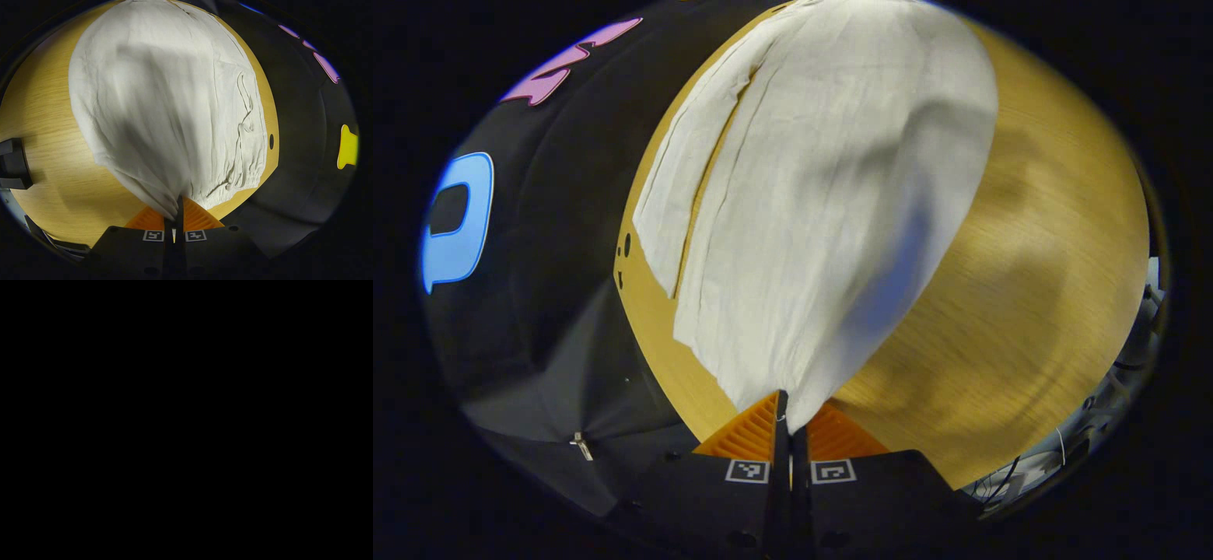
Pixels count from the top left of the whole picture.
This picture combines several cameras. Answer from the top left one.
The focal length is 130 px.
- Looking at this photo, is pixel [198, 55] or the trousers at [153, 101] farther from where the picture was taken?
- Pixel [198, 55]
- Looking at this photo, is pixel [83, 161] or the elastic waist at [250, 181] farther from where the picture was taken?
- The elastic waist at [250, 181]
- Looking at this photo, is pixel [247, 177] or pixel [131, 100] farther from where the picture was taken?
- Pixel [247, 177]
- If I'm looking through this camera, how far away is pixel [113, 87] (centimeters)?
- 10.2 cm
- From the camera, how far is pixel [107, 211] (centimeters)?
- 9.8 cm
